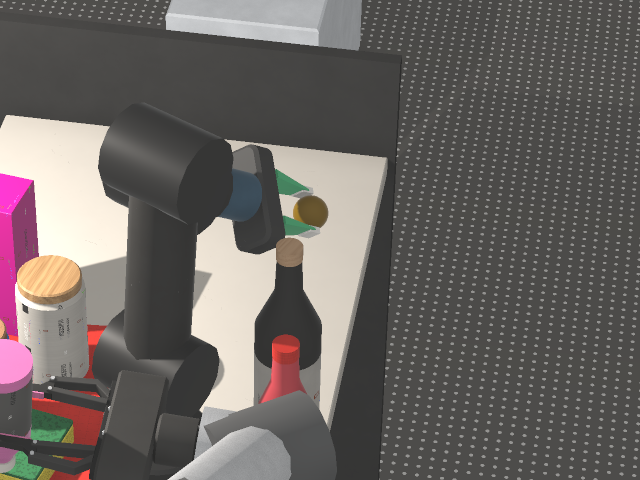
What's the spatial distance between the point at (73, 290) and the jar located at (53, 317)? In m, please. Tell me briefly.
Estimated: 0.04 metres.

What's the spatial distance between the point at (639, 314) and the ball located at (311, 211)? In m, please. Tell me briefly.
Estimated: 1.51 metres.

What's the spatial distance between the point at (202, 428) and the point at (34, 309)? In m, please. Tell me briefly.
Estimated: 0.39 metres.

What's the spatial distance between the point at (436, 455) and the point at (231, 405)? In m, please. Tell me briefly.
Estimated: 1.15 metres.

